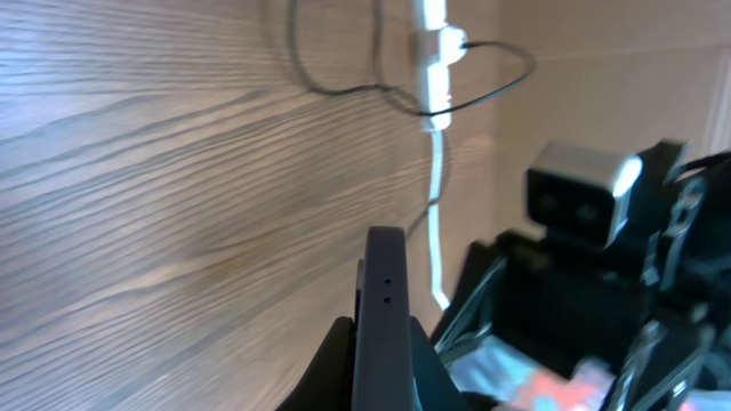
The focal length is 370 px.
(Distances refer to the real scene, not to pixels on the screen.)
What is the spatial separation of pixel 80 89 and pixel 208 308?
0.181 meters

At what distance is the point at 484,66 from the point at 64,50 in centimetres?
78.4

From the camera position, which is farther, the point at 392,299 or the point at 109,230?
the point at 109,230

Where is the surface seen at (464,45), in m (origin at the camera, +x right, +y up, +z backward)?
(0.145, 0.240, -0.550)

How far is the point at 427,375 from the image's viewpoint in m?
0.065

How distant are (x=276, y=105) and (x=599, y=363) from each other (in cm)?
31.0

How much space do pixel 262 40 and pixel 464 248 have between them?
0.645 meters

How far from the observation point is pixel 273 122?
342 mm

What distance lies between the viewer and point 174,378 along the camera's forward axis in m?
0.286

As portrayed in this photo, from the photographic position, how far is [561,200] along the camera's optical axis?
17.4 cm

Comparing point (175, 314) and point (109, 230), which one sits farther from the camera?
point (175, 314)

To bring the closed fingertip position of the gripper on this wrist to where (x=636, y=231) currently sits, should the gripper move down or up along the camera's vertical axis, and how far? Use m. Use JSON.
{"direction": "up", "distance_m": 0.022}

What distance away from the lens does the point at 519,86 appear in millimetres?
878

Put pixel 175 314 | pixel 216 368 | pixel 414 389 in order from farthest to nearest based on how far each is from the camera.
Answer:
1. pixel 216 368
2. pixel 175 314
3. pixel 414 389

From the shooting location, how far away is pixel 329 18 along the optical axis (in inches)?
15.38

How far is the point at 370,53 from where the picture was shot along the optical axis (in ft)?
1.505

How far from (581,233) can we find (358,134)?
12.46 inches

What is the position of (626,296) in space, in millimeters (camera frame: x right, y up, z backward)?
(125, -43, -177)

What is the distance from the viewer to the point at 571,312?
19.5cm

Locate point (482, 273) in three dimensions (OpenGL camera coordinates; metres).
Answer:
(0.063, -0.036, -0.200)

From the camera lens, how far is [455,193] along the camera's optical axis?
751 millimetres

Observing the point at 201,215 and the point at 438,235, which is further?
the point at 438,235

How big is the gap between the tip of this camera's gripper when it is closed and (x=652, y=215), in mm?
146

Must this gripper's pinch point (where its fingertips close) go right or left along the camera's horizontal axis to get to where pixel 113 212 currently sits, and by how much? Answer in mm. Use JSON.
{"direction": "left", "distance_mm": 163}

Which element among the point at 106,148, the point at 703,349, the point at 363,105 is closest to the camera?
the point at 703,349

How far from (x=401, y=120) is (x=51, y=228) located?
1.398ft

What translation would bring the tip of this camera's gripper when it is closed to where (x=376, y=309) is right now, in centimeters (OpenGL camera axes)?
(0.3, 1.2, 1.7)
